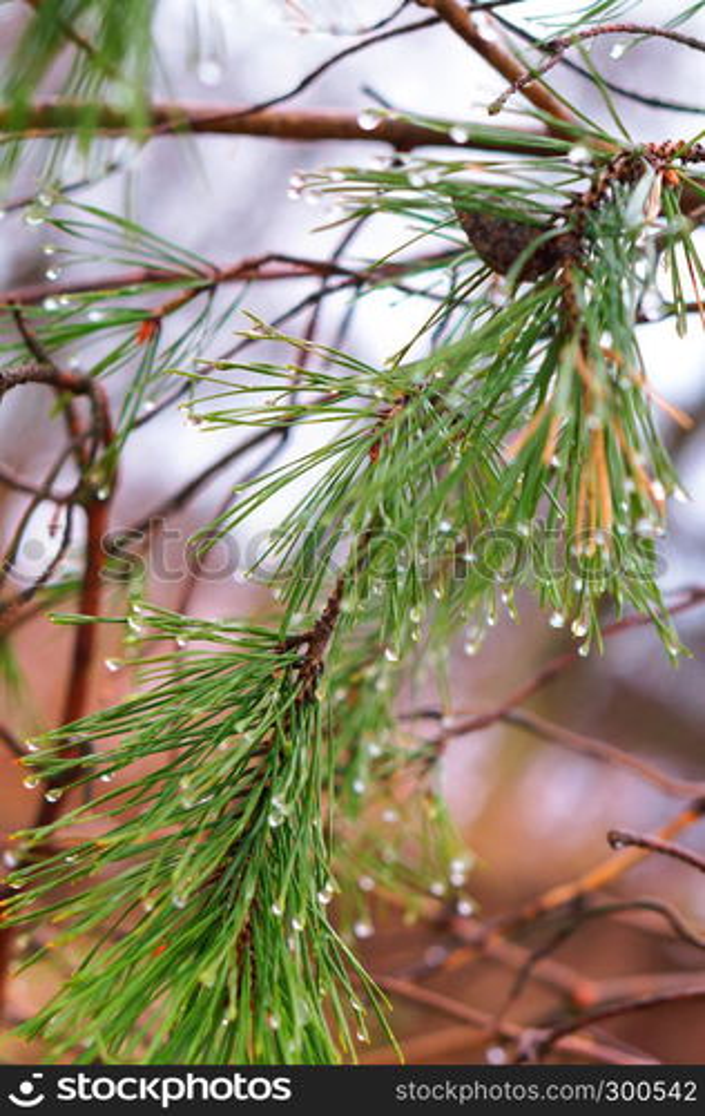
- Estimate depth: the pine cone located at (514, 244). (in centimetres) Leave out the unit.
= 58.2
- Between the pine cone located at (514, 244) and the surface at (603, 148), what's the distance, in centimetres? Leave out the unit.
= 5.3
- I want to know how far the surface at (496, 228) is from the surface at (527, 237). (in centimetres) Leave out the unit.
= 1.1
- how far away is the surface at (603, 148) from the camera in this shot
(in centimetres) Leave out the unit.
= 60.0
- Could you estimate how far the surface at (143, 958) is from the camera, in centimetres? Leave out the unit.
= 60.6
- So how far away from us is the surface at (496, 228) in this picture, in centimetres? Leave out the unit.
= 58.4
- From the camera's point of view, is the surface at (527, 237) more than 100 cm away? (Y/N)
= N
